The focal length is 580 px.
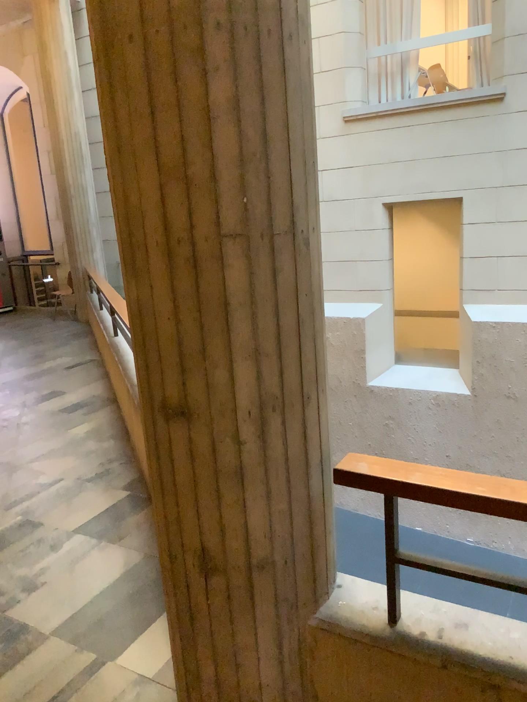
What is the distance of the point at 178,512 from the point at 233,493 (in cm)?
18

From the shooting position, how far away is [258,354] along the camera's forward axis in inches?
55.9

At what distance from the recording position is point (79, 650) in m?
2.22

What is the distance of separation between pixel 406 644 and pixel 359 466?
48 centimetres

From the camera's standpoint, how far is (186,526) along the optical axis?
1551mm

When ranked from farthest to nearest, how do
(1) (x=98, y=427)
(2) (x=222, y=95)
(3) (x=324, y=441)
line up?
1. (1) (x=98, y=427)
2. (3) (x=324, y=441)
3. (2) (x=222, y=95)

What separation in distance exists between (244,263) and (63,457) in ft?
10.3

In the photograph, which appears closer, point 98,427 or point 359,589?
point 359,589

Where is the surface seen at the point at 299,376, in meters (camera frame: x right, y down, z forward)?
(0.09, 0.08, 1.49)

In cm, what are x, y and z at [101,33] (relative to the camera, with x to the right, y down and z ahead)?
(-36, -70, 132)

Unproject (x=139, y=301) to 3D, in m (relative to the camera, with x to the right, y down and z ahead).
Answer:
(-0.30, -0.10, 1.45)

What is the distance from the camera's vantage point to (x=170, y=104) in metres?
1.28

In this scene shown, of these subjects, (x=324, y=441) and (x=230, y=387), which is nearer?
(x=230, y=387)

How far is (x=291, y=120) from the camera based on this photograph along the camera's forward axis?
1.37 m

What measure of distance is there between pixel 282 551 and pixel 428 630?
43 cm

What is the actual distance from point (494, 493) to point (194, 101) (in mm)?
1106

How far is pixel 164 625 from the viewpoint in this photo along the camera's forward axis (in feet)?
7.26

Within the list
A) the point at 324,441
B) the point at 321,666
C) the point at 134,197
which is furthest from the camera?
the point at 321,666

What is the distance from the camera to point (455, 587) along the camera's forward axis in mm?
1632

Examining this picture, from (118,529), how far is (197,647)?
1509 mm

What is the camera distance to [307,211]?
1.48m

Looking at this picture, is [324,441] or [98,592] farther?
[98,592]

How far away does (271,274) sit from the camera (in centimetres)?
139
